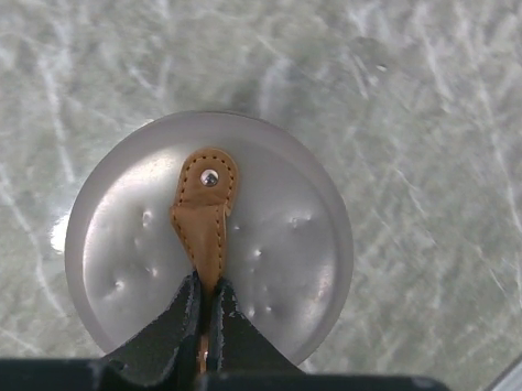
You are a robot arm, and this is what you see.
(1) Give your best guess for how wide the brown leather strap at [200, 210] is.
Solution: 1.8 centimeters.
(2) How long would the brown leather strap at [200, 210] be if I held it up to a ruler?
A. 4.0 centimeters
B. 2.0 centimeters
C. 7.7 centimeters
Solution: A. 4.0 centimeters
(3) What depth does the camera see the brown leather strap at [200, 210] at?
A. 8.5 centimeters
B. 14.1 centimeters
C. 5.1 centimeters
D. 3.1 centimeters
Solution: B. 14.1 centimeters
